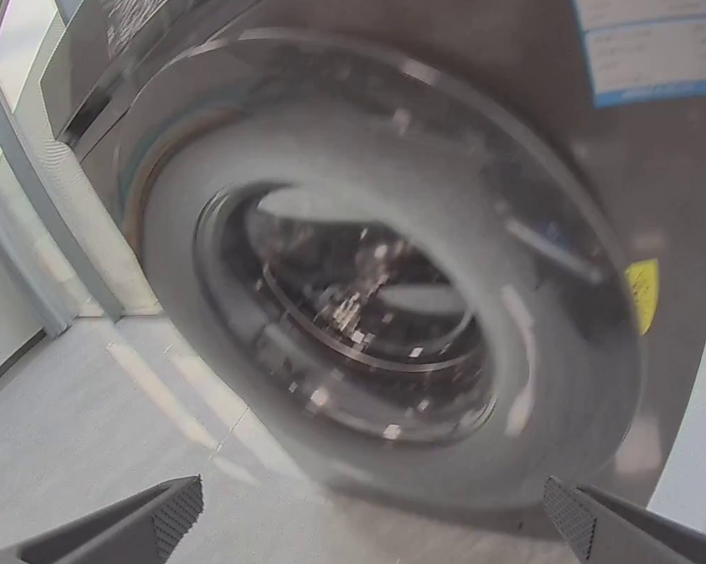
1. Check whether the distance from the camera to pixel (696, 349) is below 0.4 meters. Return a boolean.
True
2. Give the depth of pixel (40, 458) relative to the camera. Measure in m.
1.199 meters
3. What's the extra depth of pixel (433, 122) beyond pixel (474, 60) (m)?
0.032 meters
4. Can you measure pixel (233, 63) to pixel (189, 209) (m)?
0.157 meters
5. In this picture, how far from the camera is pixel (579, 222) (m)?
0.185 meters
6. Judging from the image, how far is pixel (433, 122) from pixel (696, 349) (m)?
0.229 meters
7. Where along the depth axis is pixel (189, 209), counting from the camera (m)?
0.332 meters
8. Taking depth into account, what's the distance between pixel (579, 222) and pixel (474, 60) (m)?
0.105 meters
